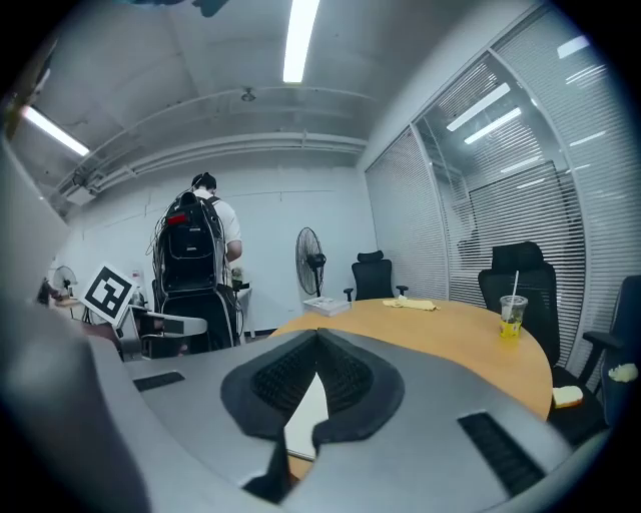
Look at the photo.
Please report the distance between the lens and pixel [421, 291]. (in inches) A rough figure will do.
55

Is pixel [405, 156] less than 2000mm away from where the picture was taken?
Yes

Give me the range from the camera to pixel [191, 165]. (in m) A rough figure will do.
1.87

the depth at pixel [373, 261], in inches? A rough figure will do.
75

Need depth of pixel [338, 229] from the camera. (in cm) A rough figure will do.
229

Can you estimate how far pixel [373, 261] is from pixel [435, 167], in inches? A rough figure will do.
50

